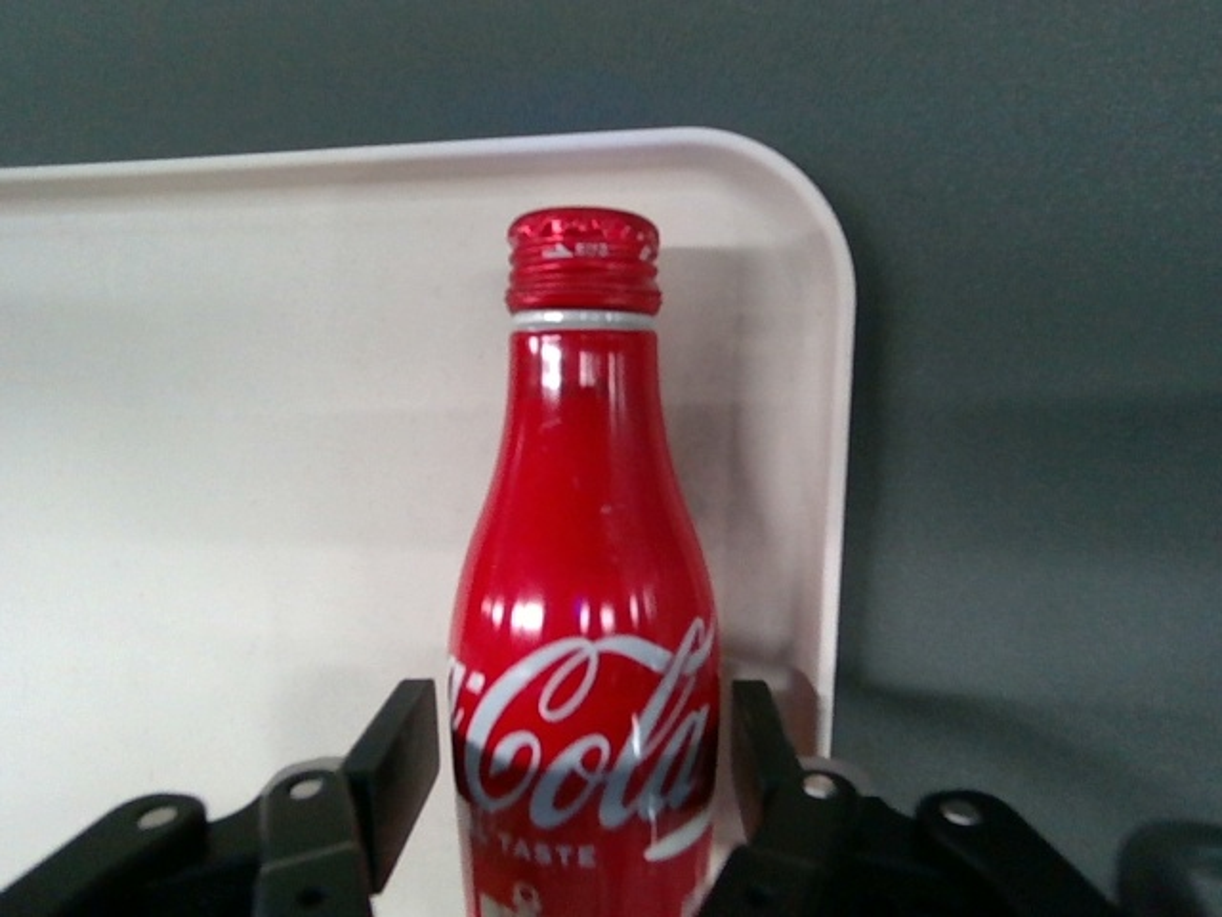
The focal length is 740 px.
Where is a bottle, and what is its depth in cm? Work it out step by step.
Location: (583, 631)
Edge pixels: (466, 562), (703, 562)
Size in the image = 703 - 466 = 237 px
Real size: about 4.3 cm
Depth = focal length * real size / size in the image = 740 * 4.3 / 237 = 13.4 cm
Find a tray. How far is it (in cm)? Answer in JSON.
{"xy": [252, 344], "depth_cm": 18.6}
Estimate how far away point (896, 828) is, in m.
0.101
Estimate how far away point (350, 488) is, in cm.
18.4
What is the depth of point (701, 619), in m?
0.133
